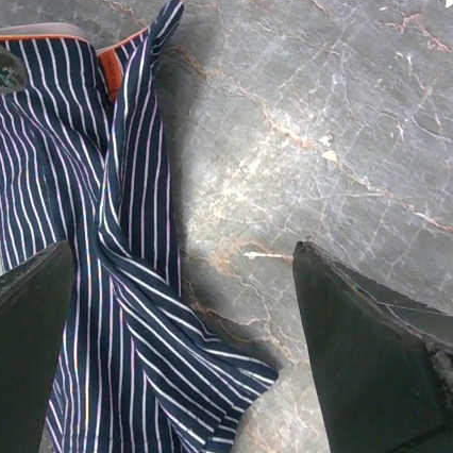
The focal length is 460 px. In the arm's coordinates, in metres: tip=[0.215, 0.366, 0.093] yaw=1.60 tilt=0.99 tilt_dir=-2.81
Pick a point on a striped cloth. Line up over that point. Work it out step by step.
Striped cloth: at (156, 388)
Where the gripper would land: (252, 239)
Offset right in the picture: about -0.040 m
Offset up in the picture: about -0.071 m
Picture right, in the arm's axes = (cos(yaw), sin(yaw)) = (cos(1.60), sin(1.60)) = (-0.029, 1.000)
Picture up, in the arm's axes = (-sin(yaw), cos(yaw)) = (-1.000, -0.029)
Move = offset right * picture right + offset up * picture up = -0.040 * (-0.029, 1.000) + (-0.071) * (-1.000, -0.029) = (0.072, -0.038) m
Goal = tip + move = (0.215, 0.366) + (0.072, -0.038) = (0.287, 0.328) m
Length of the move = sqrt(0.072^2 + (-0.038)^2) = 0.081 m
Lined up before the move (within 0.02 m)? 0.081 >= 0.02, so no
